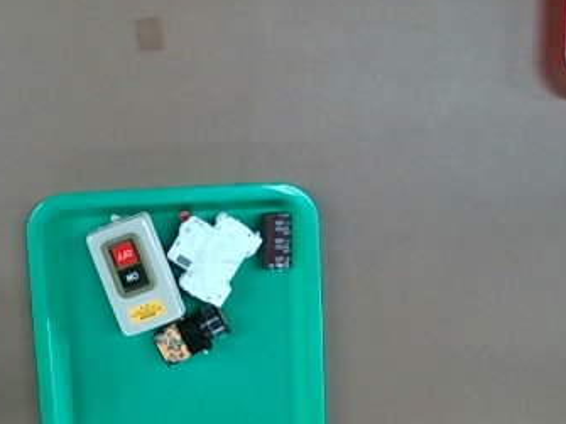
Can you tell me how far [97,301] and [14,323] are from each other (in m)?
0.083

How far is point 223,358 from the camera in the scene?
623mm

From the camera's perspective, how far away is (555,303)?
66.9cm

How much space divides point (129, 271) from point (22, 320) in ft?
0.427

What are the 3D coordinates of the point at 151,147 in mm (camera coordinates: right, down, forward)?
(-123, -59, 600)

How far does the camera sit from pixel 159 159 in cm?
60.2

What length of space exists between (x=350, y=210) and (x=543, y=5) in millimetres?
257

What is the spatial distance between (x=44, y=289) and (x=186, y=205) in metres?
0.151

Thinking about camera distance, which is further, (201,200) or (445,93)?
(445,93)

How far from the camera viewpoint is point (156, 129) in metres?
0.600

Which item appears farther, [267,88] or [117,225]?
[267,88]

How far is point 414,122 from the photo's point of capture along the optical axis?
63.5cm

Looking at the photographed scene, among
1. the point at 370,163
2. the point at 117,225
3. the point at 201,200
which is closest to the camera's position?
the point at 117,225

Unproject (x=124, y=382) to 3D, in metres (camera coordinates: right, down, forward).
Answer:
(-0.153, 0.165, 0.610)

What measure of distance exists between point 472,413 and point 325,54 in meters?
0.377

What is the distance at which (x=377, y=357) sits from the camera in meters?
0.647

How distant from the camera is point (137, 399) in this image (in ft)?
2.014

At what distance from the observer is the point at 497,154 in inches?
25.55

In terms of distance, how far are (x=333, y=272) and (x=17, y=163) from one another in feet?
1.030

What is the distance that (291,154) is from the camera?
62.0 cm

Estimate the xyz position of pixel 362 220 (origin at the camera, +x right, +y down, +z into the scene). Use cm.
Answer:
(7.3, 0.9, 63.5)

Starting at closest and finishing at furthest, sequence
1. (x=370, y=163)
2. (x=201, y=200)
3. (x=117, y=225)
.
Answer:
(x=117, y=225)
(x=201, y=200)
(x=370, y=163)

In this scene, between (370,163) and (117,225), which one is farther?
(370,163)
